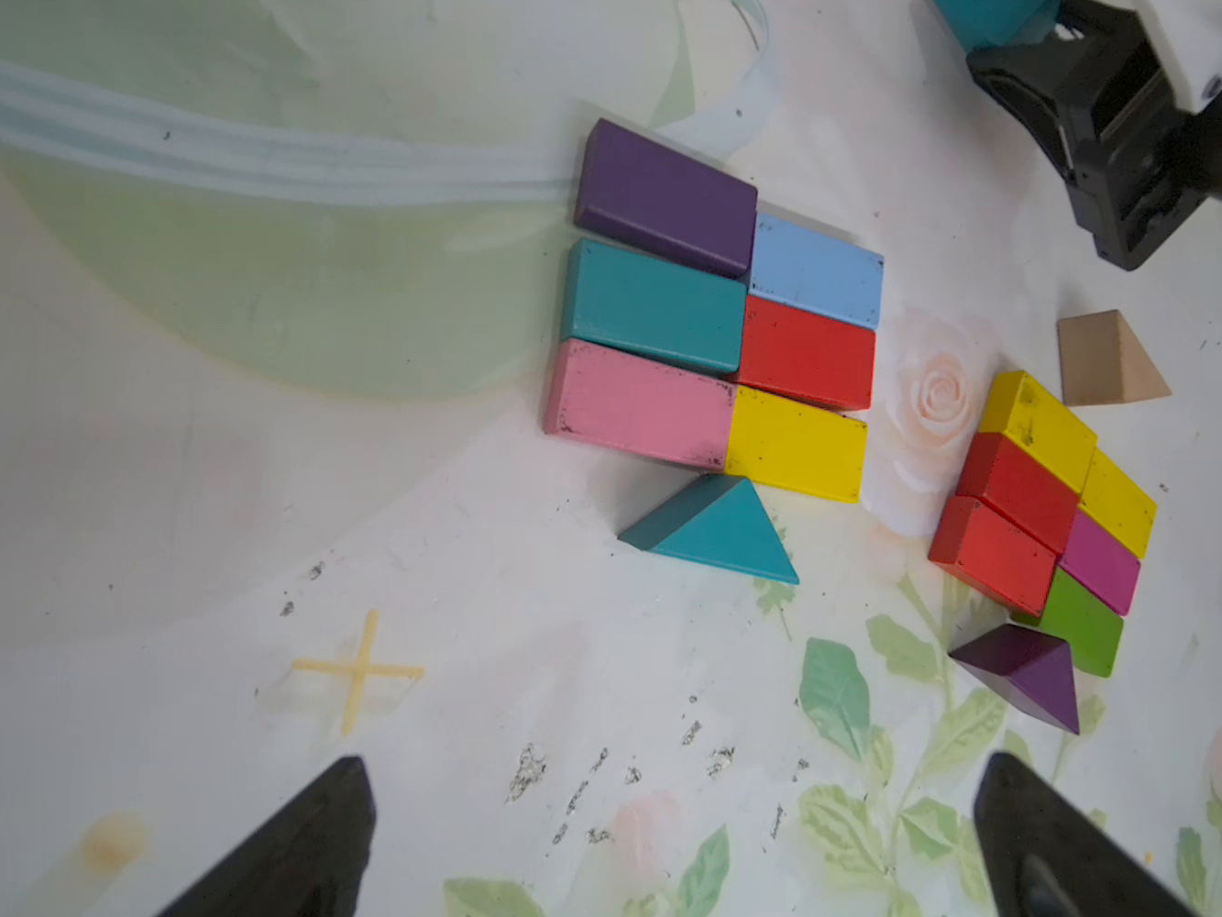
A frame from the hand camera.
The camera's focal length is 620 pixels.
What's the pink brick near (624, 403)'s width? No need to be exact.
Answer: Approximately 3 cm
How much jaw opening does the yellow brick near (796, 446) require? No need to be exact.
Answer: Approximately 3 cm
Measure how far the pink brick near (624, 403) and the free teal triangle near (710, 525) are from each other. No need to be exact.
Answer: Approximately 4 cm
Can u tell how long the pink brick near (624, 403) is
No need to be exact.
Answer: Approximately 6 cm
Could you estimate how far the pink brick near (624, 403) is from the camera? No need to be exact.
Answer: Approximately 19 cm
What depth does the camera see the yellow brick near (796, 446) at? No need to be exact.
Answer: Approximately 22 cm
